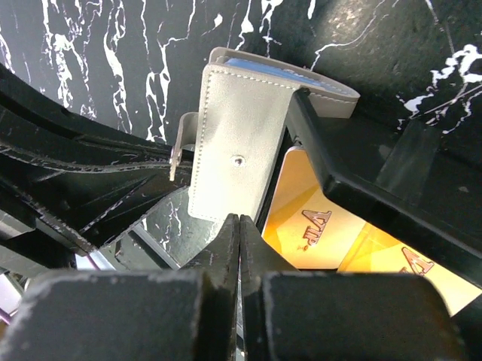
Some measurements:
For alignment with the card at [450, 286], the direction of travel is right.
